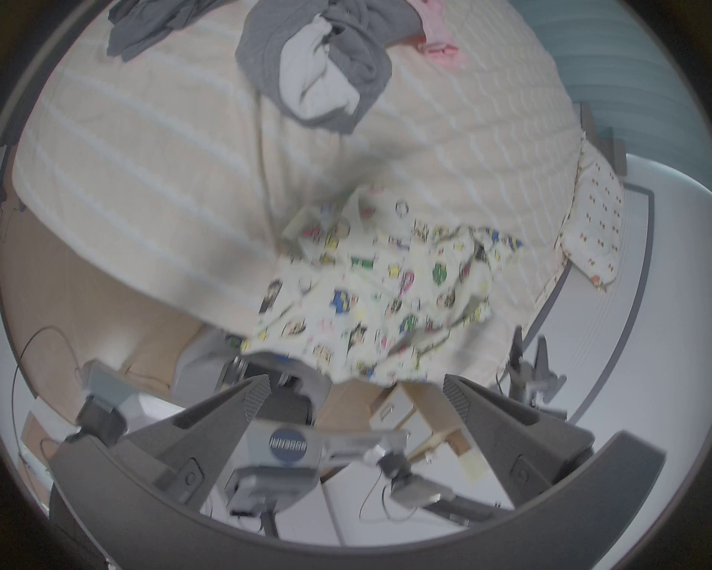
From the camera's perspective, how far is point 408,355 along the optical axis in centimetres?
38.4

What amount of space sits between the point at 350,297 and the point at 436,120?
32.5 centimetres

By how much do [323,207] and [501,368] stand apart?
0.971 m

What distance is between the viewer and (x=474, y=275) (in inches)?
14.07

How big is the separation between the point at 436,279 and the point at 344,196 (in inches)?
9.22

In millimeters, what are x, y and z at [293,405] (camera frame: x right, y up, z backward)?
(-147, -295, -411)

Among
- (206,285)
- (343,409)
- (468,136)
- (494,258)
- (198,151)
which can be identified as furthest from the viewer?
(343,409)

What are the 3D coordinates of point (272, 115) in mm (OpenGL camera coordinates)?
(-102, 209, -179)

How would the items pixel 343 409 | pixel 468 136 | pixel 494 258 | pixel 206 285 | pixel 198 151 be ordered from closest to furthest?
1. pixel 198 151
2. pixel 206 285
3. pixel 468 136
4. pixel 494 258
5. pixel 343 409

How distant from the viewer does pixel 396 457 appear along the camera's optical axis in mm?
402

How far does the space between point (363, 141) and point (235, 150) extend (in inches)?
6.57

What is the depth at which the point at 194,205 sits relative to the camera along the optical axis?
19.0 cm

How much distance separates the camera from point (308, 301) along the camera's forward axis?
279 millimetres

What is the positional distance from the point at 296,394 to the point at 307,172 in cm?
49.5

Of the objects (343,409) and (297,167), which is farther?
(343,409)

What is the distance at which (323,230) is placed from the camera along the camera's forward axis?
0.833ft

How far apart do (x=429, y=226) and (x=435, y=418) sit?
992 mm

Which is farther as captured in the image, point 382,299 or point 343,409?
point 343,409

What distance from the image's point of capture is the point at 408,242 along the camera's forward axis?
296mm

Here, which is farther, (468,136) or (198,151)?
(468,136)

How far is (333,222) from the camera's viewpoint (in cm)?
25.0

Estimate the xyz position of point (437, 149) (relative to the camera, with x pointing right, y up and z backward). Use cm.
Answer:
(13.6, 22.0, -25.9)

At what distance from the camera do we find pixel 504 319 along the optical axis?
21.30 inches
